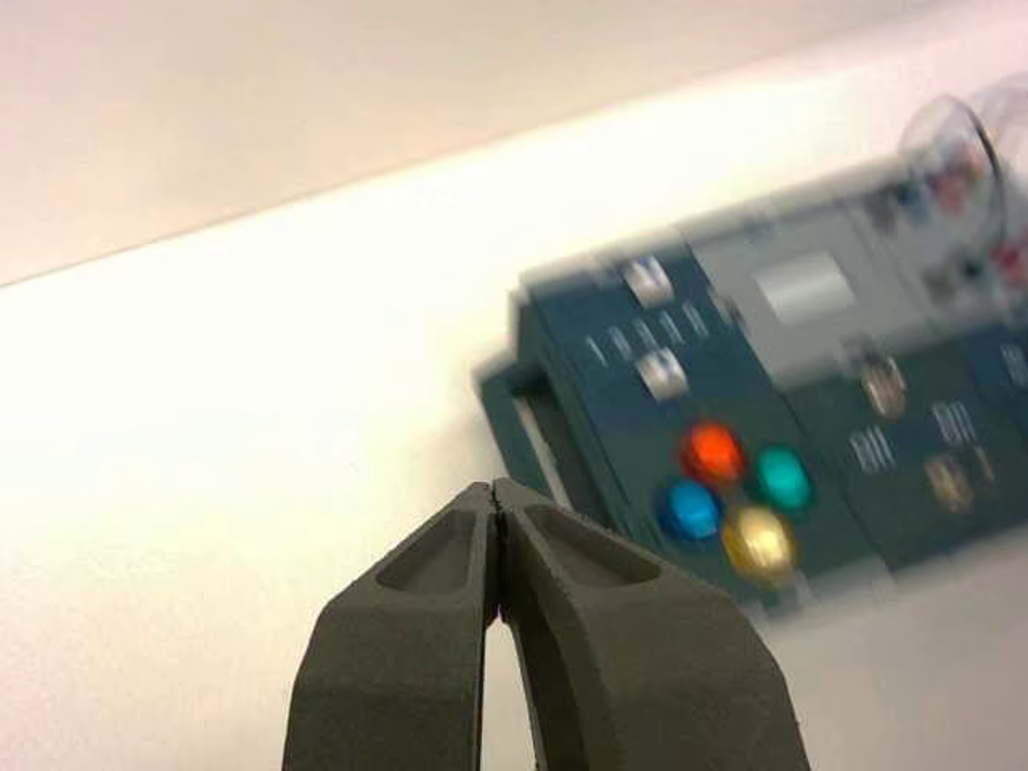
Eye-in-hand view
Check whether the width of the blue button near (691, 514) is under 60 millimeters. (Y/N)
Y

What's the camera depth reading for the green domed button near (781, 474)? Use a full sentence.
In this image, the depth of the green domed button near (781, 474) is roughly 334 millimeters.

